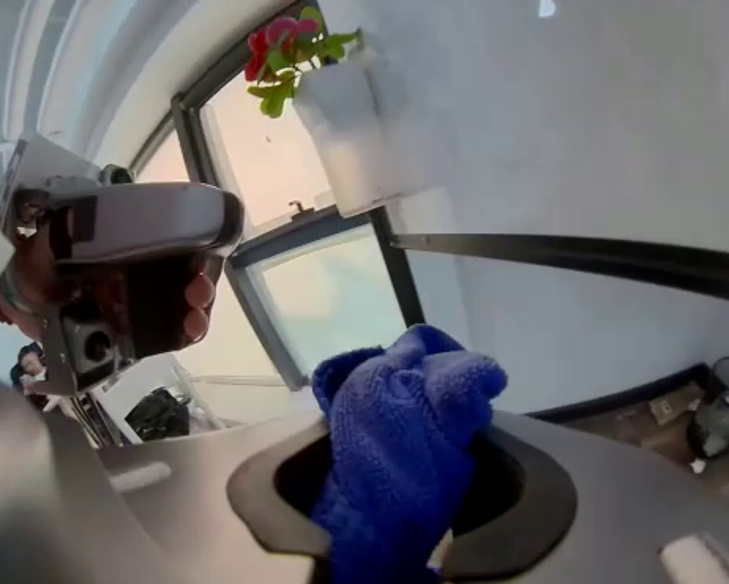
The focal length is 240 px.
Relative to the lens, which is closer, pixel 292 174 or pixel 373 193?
pixel 373 193

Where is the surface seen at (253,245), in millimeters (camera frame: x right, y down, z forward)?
(-538, -218, 1111)

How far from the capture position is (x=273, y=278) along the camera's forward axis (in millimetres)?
1179

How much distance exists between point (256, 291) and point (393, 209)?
44.43 inches

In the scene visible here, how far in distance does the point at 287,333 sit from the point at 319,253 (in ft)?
1.797

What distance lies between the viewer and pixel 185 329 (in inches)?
4.98

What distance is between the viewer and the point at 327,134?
0.711 ft

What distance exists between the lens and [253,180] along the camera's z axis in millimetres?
990

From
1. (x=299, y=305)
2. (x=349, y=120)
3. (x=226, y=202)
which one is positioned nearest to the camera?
(x=226, y=202)

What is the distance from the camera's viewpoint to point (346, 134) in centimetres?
21.3

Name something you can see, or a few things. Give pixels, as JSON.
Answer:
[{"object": "blue cloth", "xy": [407, 466]}]

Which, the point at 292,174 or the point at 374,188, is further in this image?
the point at 292,174

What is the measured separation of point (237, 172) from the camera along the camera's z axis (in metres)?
1.004

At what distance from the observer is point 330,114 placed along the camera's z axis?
7.89 inches

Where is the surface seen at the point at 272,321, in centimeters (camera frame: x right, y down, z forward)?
(-51.0, 16.1, 130.1)

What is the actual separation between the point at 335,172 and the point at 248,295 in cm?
114.5

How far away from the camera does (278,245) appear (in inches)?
42.12

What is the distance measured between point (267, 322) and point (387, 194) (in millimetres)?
1217
